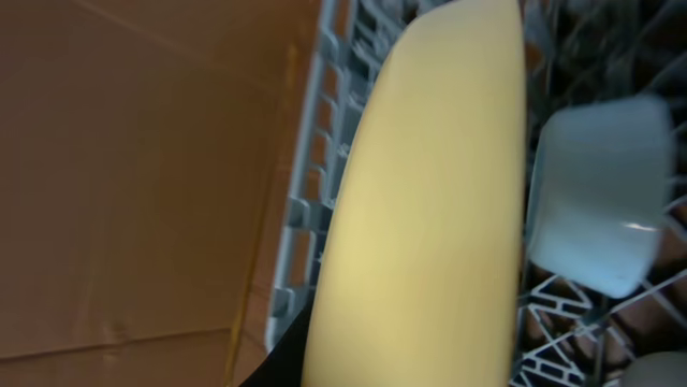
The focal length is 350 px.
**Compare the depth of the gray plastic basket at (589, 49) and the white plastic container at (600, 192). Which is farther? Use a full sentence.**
Between the gray plastic basket at (589, 49) and the white plastic container at (600, 192), the one lying at greater depth is the gray plastic basket.

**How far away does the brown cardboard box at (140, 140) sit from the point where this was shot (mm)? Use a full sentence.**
In camera coordinates, the brown cardboard box at (140, 140) has a depth of 429 millimeters.

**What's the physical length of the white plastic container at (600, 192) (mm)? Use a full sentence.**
The physical length of the white plastic container at (600, 192) comes to roughly 104 millimeters.

